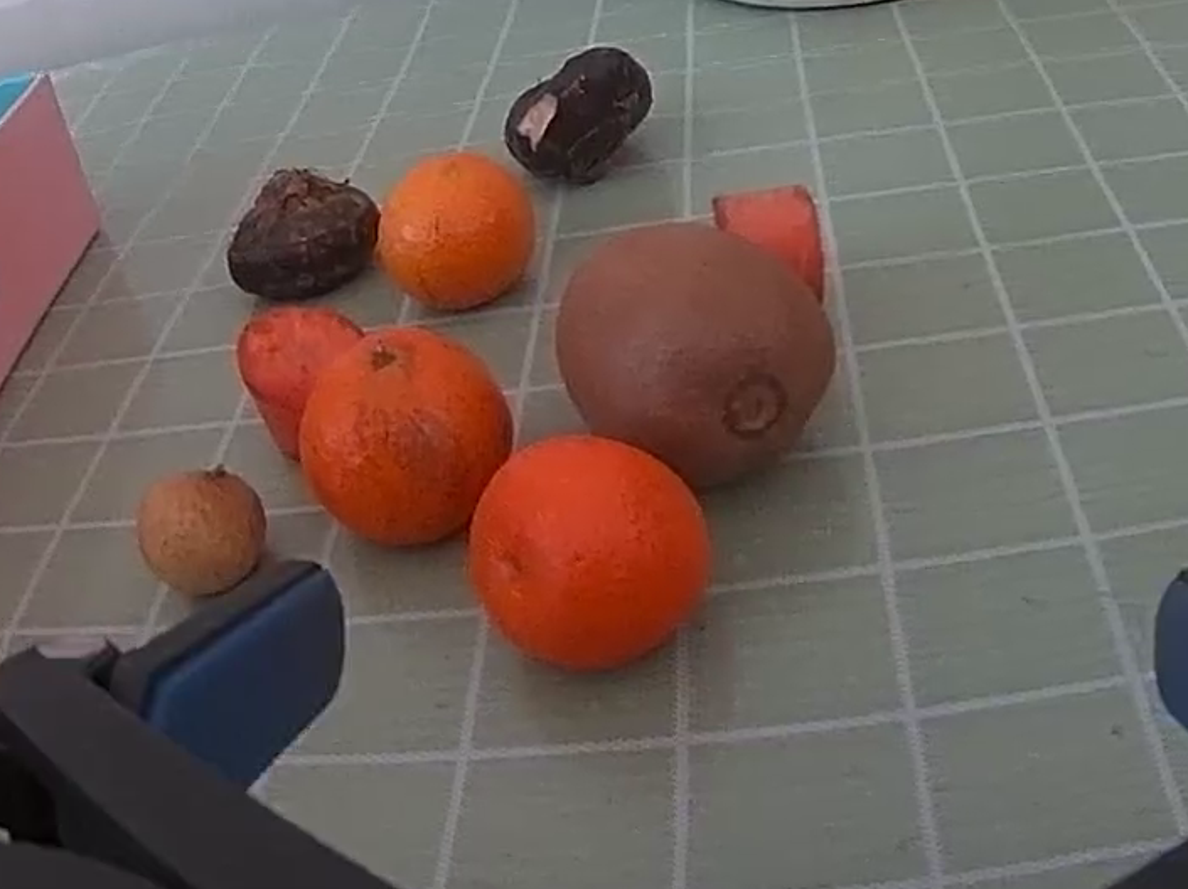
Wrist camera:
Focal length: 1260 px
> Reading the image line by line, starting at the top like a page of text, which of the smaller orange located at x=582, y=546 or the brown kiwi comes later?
the smaller orange
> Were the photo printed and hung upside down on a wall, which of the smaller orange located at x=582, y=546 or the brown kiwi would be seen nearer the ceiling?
the smaller orange
